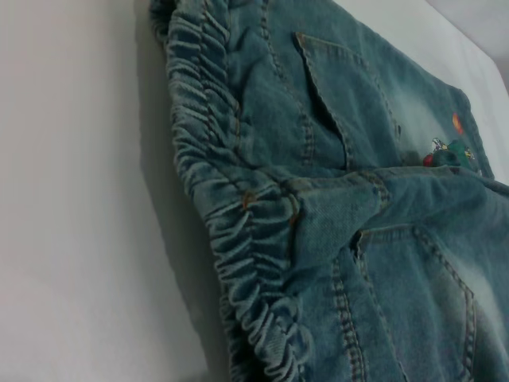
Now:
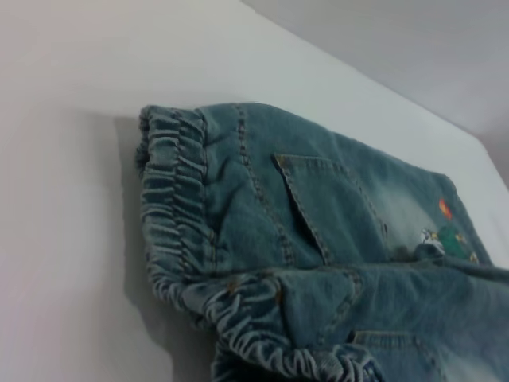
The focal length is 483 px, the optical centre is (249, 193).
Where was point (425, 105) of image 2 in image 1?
[447, 15]
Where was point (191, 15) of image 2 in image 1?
out of view
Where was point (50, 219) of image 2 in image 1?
[63, 59]
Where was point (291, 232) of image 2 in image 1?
[310, 114]
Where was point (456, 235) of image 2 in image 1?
[465, 151]
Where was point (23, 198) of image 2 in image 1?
[34, 32]
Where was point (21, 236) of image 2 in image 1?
[32, 71]
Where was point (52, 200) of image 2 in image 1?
[64, 39]
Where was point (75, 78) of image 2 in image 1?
out of view
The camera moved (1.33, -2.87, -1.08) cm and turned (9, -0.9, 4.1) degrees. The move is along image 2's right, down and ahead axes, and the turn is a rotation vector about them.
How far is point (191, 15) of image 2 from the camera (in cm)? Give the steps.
In image 1: out of view, so can't triangulate
Estimated depth ~ 38.7 cm
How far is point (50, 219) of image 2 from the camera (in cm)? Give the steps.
In image 1: (63, 59)
Lens distortion: small
Without the rotation = (63, 59) rotated by (-9, 0.9, -4.1) degrees = (71, 151)
Disparity in y = 151 - 219 = -68 px
Pixels from centre = 151 - 193 = -42 px
Depth = (focal length * move down - pixels from centre * move ahead) / disparity = (483 * (-2.87) - (-42) * (-1.08)) / (-68) = (-1386.21 - 45.36) / (-68) = -1431.57 / (-68) = 21.1 cm
